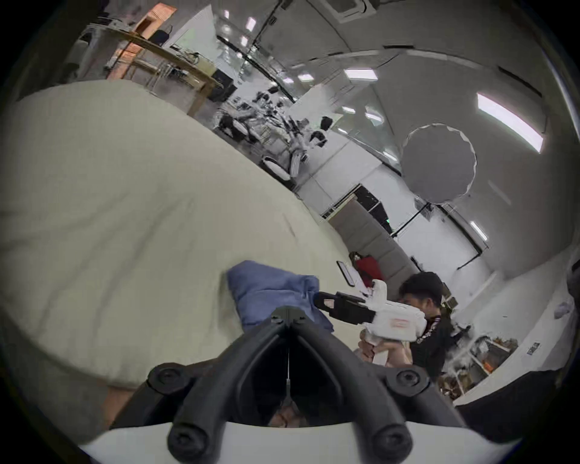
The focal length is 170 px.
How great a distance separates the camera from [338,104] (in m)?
4.990

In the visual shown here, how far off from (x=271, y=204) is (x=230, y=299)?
0.553m

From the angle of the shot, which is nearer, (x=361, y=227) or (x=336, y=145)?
(x=361, y=227)

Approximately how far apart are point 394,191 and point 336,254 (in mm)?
7628

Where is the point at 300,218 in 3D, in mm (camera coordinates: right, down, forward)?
(60, -80, 974)

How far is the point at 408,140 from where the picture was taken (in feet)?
4.463

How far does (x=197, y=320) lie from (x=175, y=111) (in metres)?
1.048

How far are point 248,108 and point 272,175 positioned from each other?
6.267ft

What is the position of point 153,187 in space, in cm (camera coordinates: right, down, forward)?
(-28.2, -9.3, 27.1)

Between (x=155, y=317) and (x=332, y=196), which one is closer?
(x=155, y=317)

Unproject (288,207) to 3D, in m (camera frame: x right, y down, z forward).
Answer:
(-0.011, -0.134, 0.928)

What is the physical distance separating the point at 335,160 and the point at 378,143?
685.6 cm

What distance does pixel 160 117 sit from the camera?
48.2 cm

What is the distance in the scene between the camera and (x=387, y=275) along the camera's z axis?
3.476ft

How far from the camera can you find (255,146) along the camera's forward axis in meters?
4.521

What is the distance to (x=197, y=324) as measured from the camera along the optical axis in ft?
0.604

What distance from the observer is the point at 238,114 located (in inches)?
119.08

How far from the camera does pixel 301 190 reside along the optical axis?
3.767 meters

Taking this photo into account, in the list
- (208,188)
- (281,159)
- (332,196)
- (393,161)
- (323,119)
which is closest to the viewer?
(208,188)

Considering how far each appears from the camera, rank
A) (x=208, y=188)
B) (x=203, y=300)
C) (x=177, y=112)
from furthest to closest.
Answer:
(x=177, y=112) → (x=208, y=188) → (x=203, y=300)

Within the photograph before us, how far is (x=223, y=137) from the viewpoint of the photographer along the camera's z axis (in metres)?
2.910

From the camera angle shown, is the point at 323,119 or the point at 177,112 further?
the point at 323,119

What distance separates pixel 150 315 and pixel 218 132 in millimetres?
3730
